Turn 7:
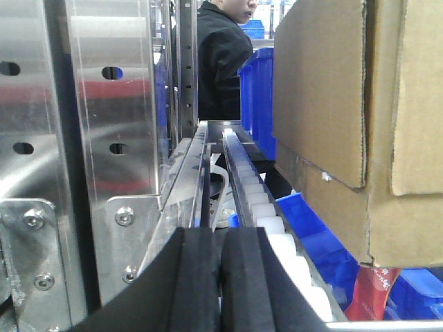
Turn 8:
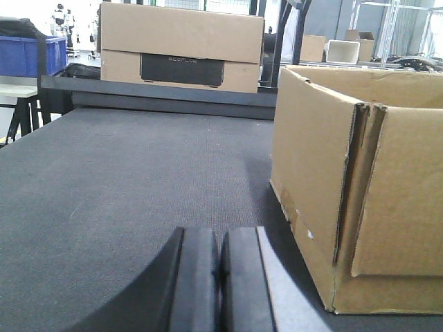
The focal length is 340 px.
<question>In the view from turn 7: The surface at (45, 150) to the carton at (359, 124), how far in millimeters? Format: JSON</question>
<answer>{"answer_mm": 201}</answer>
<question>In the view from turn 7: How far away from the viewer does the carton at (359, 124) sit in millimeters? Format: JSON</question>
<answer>{"answer_mm": 208}</answer>
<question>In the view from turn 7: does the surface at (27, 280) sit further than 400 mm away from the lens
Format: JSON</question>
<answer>{"answer": false}</answer>
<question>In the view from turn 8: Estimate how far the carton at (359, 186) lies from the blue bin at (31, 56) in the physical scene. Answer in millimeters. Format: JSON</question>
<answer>{"answer_mm": 1457}</answer>
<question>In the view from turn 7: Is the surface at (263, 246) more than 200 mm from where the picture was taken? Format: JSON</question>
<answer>{"answer": false}</answer>
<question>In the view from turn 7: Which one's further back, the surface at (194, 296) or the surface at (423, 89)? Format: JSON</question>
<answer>{"answer": "surface at (423, 89)"}</answer>
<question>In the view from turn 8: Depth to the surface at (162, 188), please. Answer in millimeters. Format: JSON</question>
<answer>{"answer_mm": 526}</answer>
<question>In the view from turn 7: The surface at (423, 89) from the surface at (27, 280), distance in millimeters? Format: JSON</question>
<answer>{"answer_mm": 291}</answer>
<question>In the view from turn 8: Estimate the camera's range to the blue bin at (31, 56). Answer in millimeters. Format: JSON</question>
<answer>{"answer_mm": 1385}</answer>
